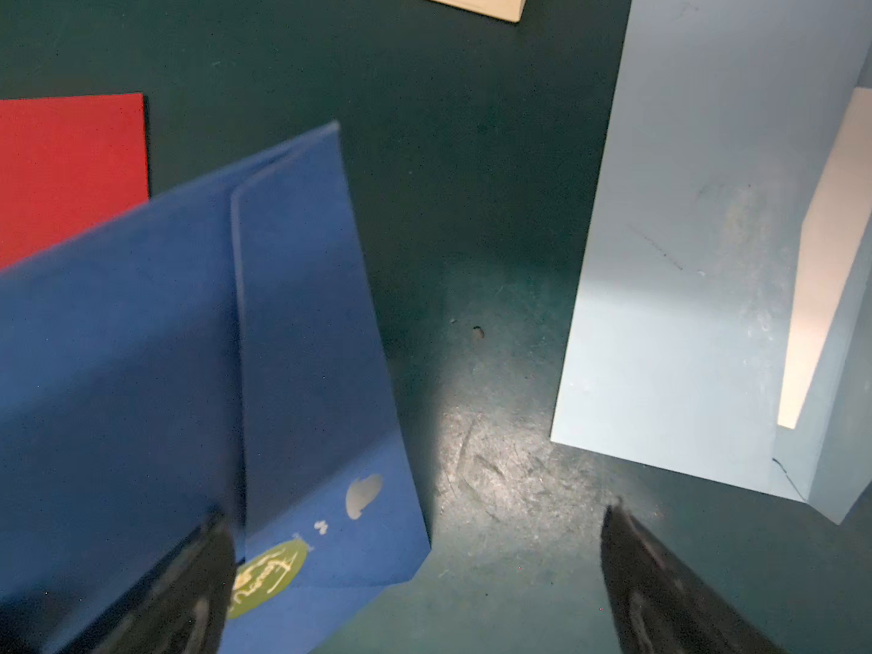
If someone behind the camera can't find the red envelope at 63,146, should I say check to the left or right of the gold seal sticker at 268,572?
left
A puck slides from the gold seal sticker at 268,572 horizontally toward the right border of the image. Will it go over the image's central vertical line?
yes
Under the convention that brightness falls off with distance from the lens in a depth image, which object shows up more dimly, the red envelope at 63,146 or the gold seal sticker at 268,572?
the red envelope
